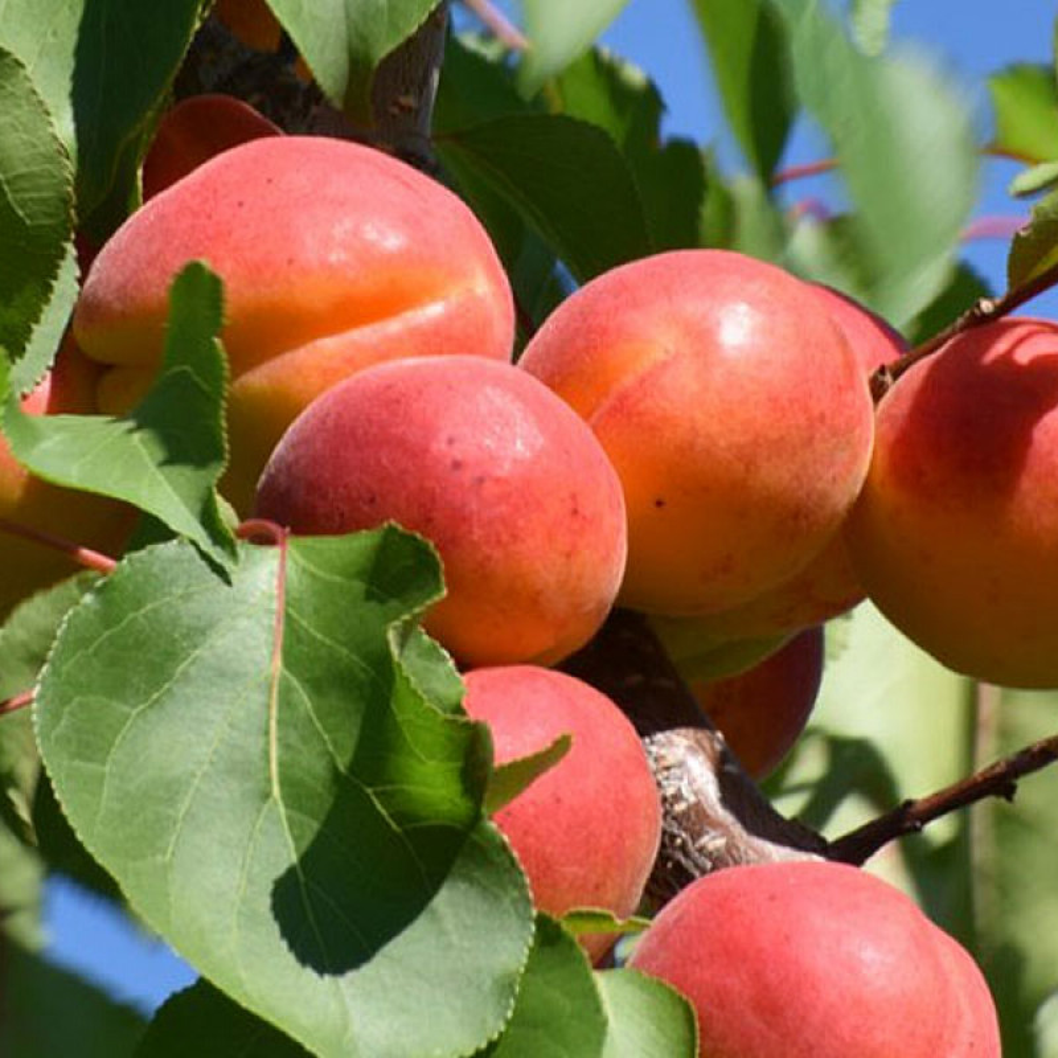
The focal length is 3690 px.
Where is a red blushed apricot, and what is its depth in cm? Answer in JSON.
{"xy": [296, 279], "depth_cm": 44.1}
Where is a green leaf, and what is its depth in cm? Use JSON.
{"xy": [558, 185], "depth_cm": 53.9}
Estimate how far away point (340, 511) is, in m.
0.420
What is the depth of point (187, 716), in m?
0.399
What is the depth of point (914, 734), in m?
0.613
